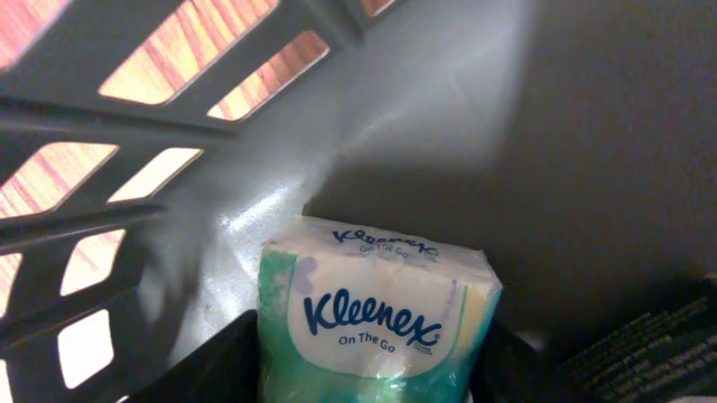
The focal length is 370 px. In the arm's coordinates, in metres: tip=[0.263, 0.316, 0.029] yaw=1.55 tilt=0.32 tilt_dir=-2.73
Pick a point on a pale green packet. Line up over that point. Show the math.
Pale green packet: at (379, 297)
Spot straight below the gripper: (358, 330)
Offset right in the image ≈ 0.007 m
Offset up in the image ≈ 0.019 m
Image right, in the arm's axes = (cos(yaw), sin(yaw)) = (cos(1.55), sin(1.55)) = (0.021, 1.000)
Image up, in the arm's axes = (-sin(yaw), cos(yaw)) = (-1.000, 0.021)
Move = offset right × image right + offset up × image up = 0.007 × (0.021, 1.000) + 0.019 × (-1.000, 0.021) = (-0.019, 0.007) m
New position = tip + move = (0.263, 0.316) + (-0.019, 0.007) = (0.244, 0.323) m
Distance to move = √((-0.019)² + 0.007²) = 0.02025 m
Lined up already (within 0.02 m)? 0.02025 ≥ 0.02, so no
